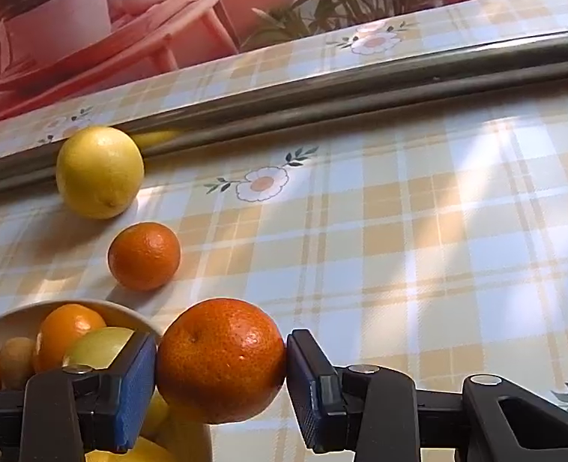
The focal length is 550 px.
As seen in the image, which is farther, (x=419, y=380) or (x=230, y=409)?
(x=419, y=380)

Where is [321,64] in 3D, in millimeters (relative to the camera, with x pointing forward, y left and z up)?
(409, -30, 124)

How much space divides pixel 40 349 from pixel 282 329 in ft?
0.360

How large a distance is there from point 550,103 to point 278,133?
0.561ft

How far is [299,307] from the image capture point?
250 millimetres

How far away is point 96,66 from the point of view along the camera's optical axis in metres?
0.712

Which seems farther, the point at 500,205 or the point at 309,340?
the point at 500,205

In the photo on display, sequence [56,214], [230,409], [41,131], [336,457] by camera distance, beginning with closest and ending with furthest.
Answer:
[230,409] → [336,457] → [56,214] → [41,131]

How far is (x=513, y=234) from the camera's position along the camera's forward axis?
239mm

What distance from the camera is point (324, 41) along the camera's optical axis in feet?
1.450

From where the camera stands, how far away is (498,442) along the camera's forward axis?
2.87 inches

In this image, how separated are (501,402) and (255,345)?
6.0cm

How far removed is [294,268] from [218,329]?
14.1 cm

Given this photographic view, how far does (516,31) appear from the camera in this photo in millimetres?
363

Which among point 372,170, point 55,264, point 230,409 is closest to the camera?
point 230,409

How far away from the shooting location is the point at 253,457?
0.202 metres

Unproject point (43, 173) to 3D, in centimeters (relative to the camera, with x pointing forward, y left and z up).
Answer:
(38.9, 17.8, 4.2)

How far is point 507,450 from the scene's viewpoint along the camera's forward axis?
7.0 cm

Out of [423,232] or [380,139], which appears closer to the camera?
[423,232]

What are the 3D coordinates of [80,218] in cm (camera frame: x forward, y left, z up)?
(35.5, 13.4, 0.8)

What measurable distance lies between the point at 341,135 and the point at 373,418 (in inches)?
10.49

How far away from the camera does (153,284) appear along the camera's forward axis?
10.83 inches
